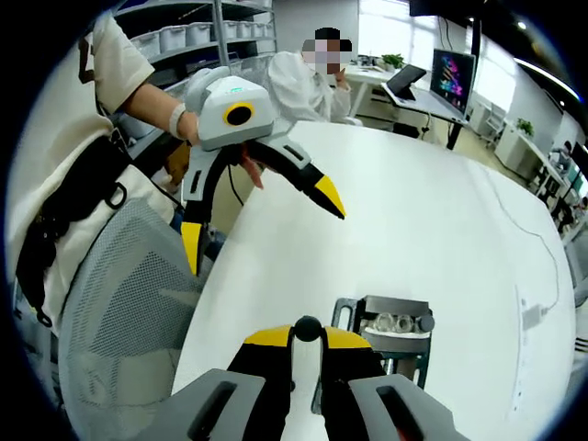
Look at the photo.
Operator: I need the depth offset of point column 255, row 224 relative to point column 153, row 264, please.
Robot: 99 mm
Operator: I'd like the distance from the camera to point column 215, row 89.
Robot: 119 mm
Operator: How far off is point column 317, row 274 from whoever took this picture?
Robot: 257 mm
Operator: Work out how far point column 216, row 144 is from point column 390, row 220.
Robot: 278 mm
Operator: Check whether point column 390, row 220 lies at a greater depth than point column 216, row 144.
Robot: Yes
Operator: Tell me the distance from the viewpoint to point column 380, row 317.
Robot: 176 mm
